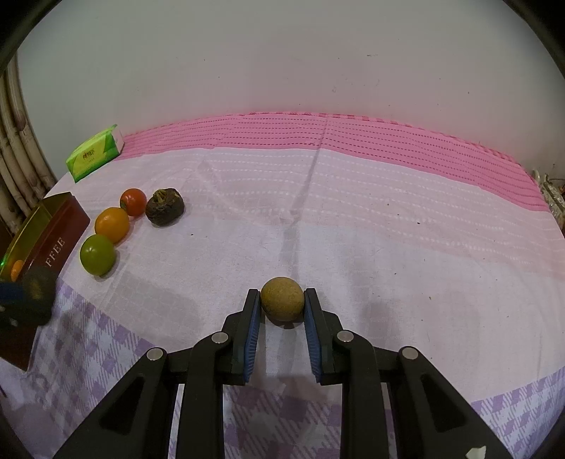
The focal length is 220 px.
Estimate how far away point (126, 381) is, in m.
0.048
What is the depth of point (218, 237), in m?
0.163
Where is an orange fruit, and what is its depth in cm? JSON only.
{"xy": [112, 225], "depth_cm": 15.3}
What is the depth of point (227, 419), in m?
0.081
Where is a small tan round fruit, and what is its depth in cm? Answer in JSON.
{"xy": [282, 298], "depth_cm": 10.6}
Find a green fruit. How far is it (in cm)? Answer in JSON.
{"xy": [97, 254], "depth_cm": 13.1}
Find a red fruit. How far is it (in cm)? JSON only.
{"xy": [133, 201], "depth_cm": 17.5}
